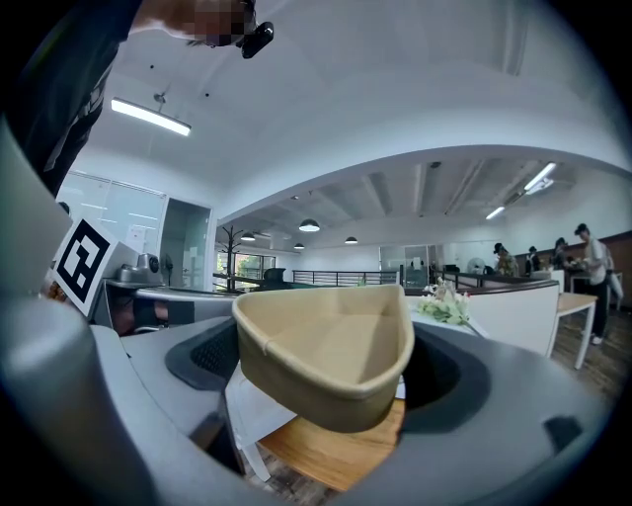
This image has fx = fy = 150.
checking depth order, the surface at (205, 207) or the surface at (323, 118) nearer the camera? the surface at (323, 118)
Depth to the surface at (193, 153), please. approximately 7.3 feet
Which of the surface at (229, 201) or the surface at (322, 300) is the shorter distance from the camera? the surface at (322, 300)
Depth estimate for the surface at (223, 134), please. approximately 7.1 feet
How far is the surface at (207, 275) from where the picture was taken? approximately 8.6 feet
